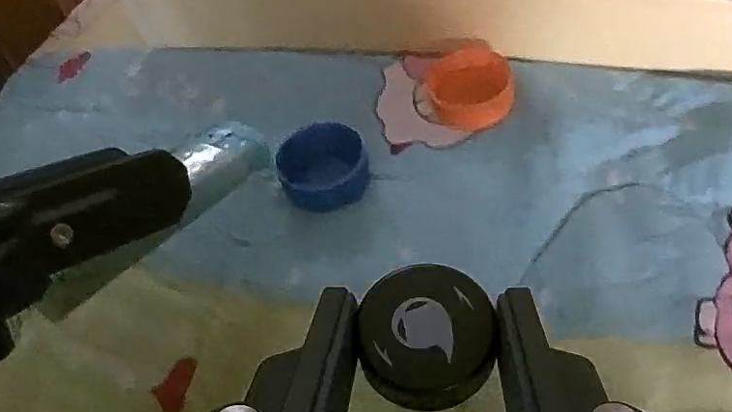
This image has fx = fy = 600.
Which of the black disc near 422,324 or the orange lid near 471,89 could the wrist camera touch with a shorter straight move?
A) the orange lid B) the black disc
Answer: B) the black disc
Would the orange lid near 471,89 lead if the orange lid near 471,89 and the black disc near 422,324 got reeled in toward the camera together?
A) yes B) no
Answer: B) no
